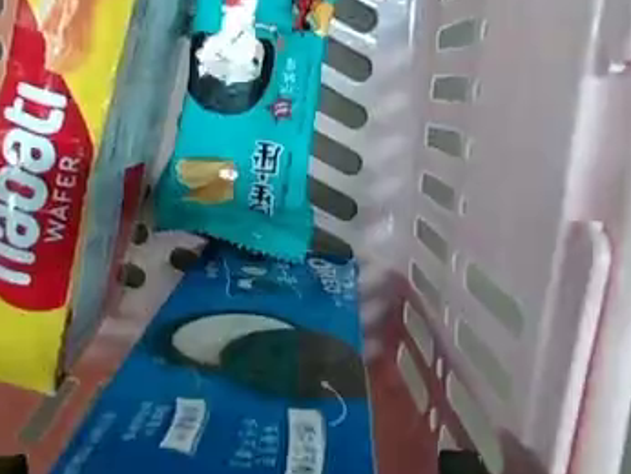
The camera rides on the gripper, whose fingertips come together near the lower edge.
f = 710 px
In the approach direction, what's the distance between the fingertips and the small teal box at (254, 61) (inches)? 3.6 in
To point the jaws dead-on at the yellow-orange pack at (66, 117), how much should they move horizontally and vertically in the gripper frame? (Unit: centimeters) Left by 4.6 cm, up by 7.5 cm
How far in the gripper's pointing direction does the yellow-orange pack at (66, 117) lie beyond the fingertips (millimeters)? 33 mm
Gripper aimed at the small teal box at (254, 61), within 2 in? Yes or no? No
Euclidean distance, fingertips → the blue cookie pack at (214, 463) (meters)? 0.029 m
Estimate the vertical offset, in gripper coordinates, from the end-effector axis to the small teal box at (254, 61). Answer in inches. Up by 3.7 in
